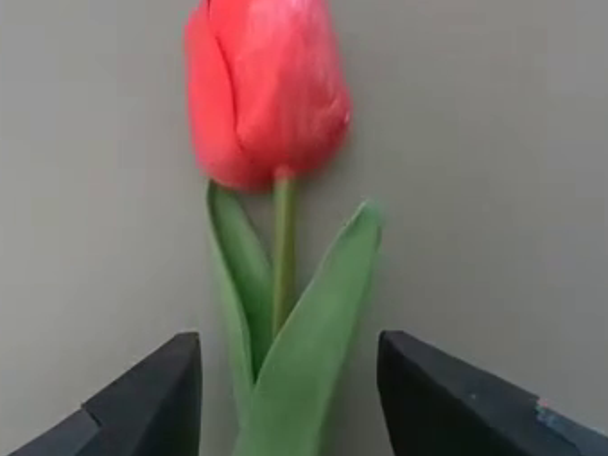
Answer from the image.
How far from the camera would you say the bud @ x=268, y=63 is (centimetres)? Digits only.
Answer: 11.1
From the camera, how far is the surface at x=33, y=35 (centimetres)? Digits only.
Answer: 13.6
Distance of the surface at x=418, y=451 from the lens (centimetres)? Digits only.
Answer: 8.8
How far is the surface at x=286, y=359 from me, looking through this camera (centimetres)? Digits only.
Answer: 11.2
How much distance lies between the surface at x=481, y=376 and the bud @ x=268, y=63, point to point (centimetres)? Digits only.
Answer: 6.6
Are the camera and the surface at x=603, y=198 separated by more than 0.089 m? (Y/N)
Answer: Y
